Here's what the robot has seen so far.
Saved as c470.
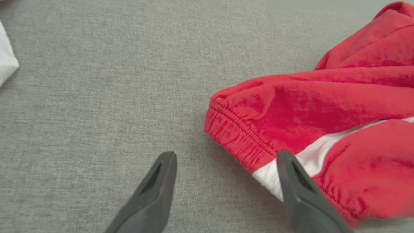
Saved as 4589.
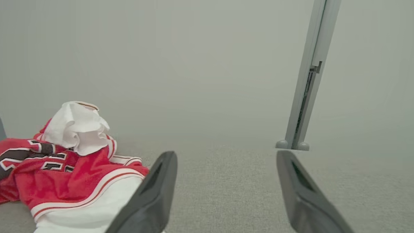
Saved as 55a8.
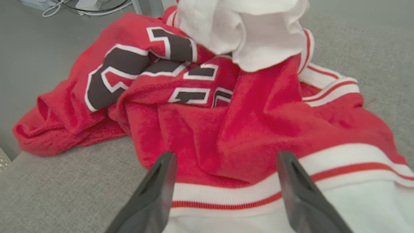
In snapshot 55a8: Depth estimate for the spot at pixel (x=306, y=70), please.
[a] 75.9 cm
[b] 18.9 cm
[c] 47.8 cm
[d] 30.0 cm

b

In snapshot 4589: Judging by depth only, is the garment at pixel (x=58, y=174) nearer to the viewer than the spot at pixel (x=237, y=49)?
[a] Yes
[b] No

a

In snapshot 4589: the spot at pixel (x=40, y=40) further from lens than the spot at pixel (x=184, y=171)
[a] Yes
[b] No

a

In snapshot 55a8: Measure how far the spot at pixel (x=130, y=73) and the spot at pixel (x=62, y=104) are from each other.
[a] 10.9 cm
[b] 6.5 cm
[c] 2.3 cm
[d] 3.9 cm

b

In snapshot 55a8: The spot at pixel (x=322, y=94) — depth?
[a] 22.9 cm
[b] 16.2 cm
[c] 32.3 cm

b

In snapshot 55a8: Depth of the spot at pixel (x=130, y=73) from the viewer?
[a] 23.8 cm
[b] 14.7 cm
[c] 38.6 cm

b

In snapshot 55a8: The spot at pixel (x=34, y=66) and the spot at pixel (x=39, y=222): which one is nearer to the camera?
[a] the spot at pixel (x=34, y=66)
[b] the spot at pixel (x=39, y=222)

b

